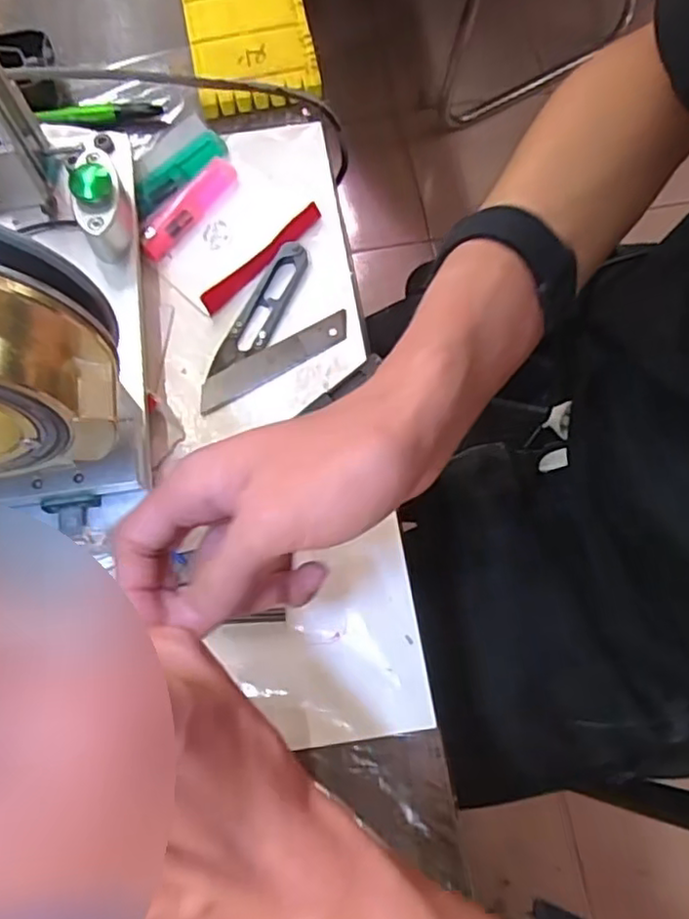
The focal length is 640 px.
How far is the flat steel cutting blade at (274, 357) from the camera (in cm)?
37.0
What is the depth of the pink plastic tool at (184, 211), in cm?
40.2
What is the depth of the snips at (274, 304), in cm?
37.5
